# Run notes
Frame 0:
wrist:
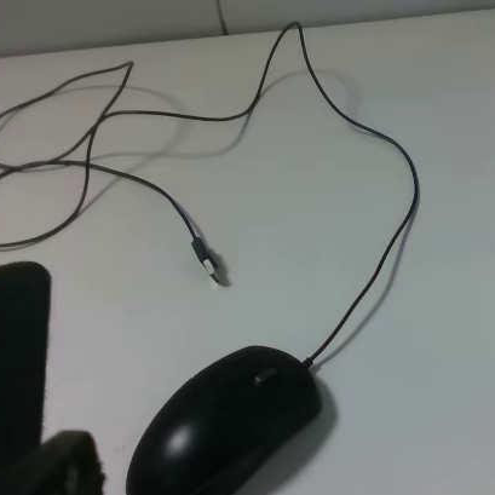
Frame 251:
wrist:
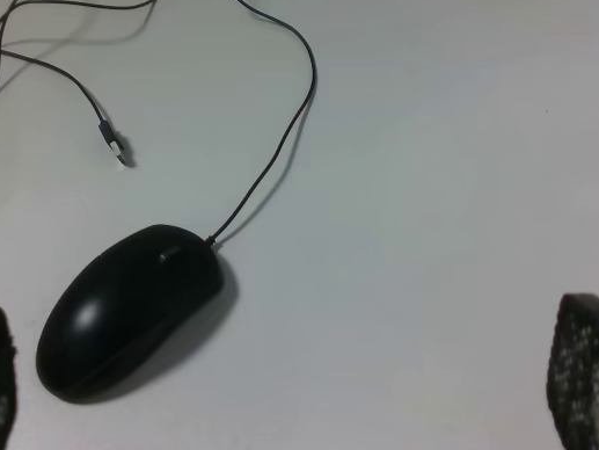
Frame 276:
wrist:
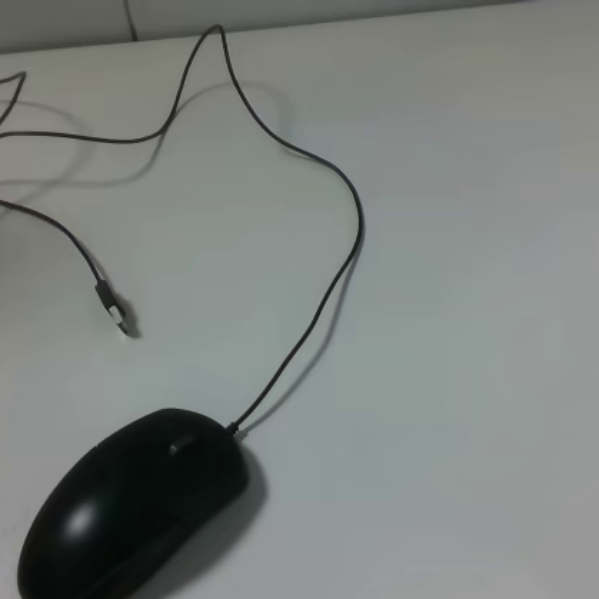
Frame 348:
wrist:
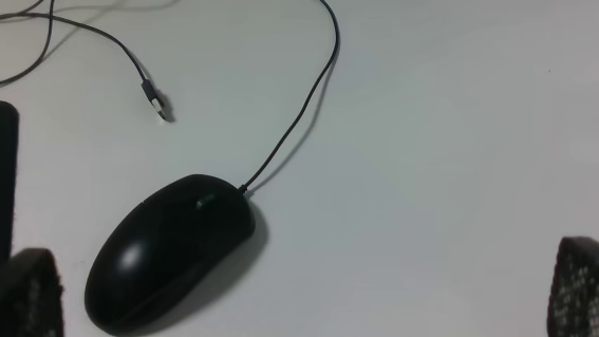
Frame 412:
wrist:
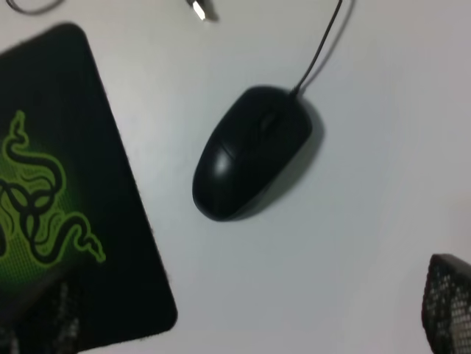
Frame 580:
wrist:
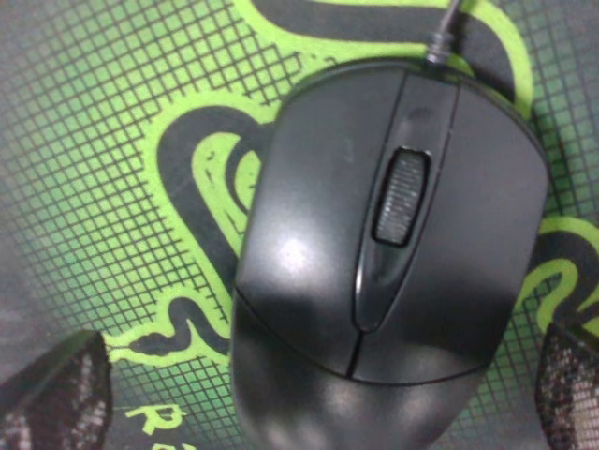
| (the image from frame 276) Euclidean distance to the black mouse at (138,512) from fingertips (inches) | 10.2 |
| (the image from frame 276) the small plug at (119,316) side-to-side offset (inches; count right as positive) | -3.3 |
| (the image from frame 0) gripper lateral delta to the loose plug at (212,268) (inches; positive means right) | -3.3 |
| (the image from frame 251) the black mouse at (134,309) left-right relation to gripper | left |
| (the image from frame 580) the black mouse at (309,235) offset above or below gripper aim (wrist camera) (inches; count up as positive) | 1.1 |
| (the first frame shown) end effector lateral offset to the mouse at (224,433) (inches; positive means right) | -2.4 |
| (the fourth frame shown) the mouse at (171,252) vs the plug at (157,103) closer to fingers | mouse |
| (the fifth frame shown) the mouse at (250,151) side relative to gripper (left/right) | right |
